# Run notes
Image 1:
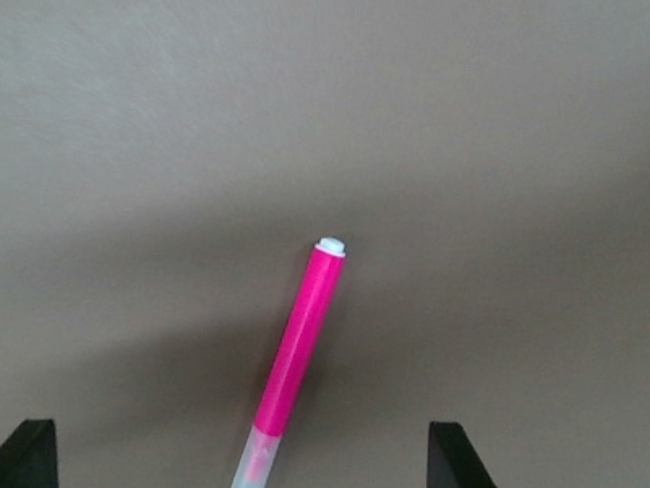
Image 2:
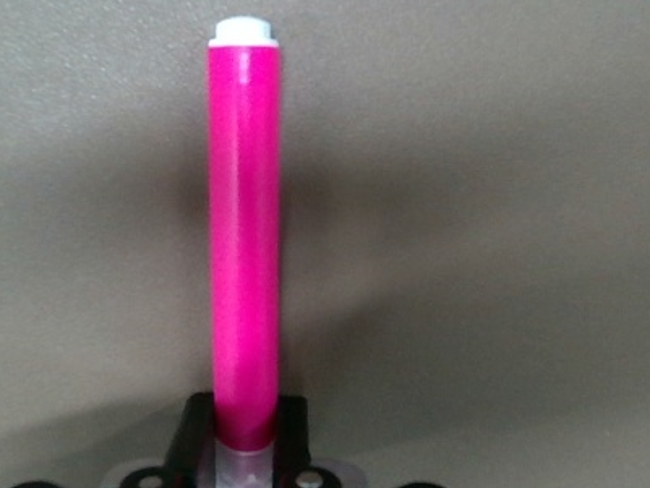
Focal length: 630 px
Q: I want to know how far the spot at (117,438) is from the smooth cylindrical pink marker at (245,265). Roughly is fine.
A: Roughly 6 centimetres.
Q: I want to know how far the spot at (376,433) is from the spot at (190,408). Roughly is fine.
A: Roughly 5 centimetres.
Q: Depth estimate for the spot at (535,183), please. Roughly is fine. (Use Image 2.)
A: Roughly 15 centimetres.
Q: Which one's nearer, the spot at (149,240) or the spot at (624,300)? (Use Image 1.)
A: The spot at (149,240).
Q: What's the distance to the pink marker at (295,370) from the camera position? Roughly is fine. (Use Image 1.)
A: Roughly 29 centimetres.
